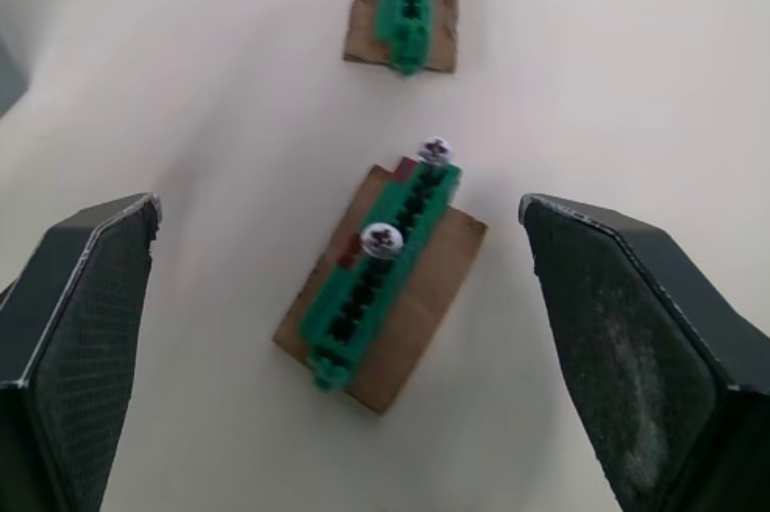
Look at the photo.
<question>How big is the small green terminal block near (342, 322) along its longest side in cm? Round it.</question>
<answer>Roughly 5 centimeters.</answer>
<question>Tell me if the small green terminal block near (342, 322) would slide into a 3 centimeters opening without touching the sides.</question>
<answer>Yes.</answer>
